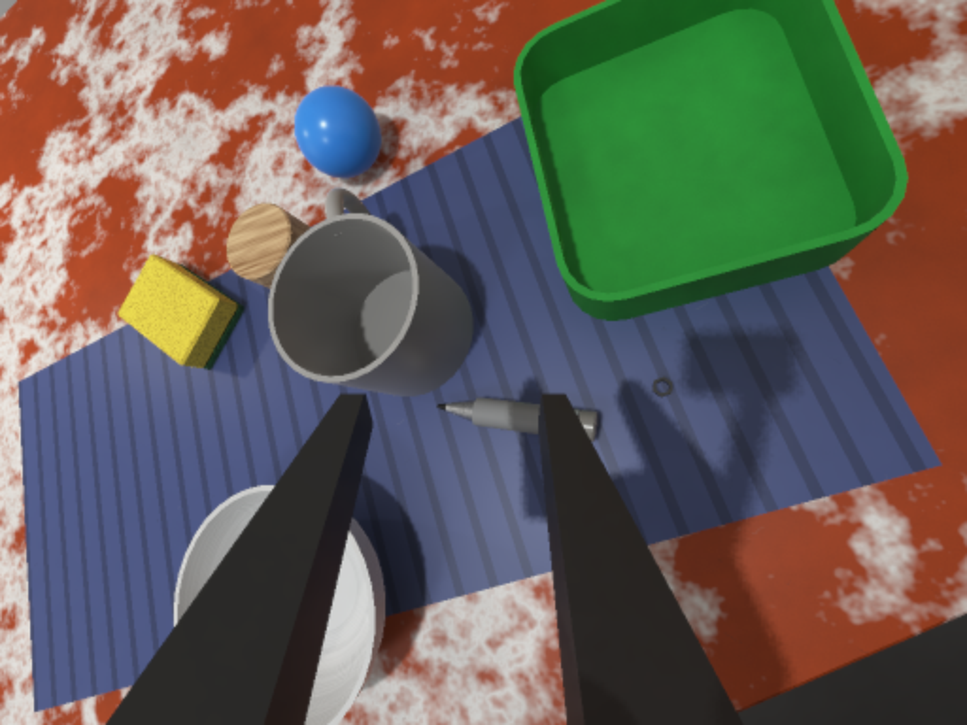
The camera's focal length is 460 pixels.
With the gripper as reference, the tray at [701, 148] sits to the right.
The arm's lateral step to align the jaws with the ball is 0.086 m to the left.
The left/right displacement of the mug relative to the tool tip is 0.073 m to the left.
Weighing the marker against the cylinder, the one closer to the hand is the marker.
